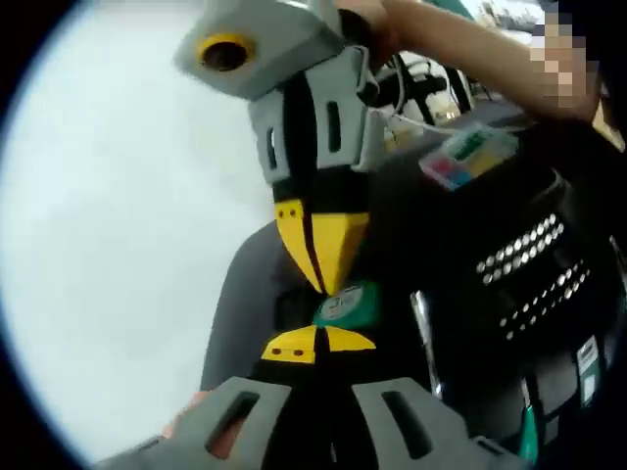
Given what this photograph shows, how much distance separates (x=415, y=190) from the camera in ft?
0.603

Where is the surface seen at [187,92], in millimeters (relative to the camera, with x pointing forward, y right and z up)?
(449, -420, 459)

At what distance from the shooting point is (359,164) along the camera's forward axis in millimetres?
85

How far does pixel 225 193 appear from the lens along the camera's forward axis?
48.7 cm

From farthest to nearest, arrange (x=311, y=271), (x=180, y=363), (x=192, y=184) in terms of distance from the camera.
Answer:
(x=192, y=184) → (x=180, y=363) → (x=311, y=271)

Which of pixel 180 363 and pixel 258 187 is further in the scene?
pixel 258 187

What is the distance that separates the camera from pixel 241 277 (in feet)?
1.069

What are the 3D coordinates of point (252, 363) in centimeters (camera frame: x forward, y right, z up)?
(18.5, -7.1, -13.9)

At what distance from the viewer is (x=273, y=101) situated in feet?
0.336

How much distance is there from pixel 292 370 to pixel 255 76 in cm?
13.4

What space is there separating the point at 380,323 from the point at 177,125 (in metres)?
0.601

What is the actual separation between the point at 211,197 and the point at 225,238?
0.106 metres

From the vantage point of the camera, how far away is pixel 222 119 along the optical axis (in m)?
0.571

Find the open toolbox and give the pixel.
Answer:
(534, 265)

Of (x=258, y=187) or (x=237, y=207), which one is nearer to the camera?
(x=237, y=207)

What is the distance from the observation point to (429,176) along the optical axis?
0.183 metres

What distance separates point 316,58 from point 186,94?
2.176 feet

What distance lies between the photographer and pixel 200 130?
18.43 inches
